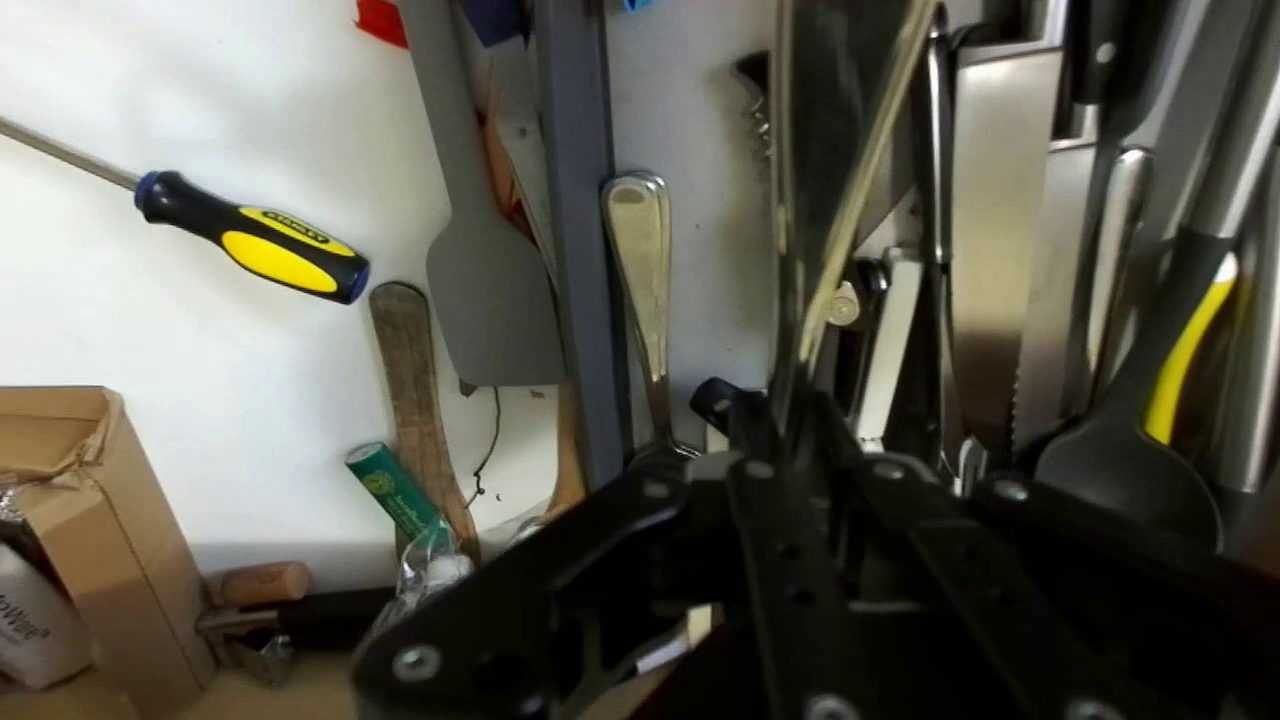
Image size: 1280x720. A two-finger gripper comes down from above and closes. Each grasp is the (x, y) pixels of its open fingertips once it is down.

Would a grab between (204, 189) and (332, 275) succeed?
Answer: No

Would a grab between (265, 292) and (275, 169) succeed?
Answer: Yes

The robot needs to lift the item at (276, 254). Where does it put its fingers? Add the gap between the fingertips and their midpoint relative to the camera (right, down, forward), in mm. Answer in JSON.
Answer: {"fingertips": [[242, 161], [311, 307]], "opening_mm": 70, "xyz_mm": [-164, -56, 328]}

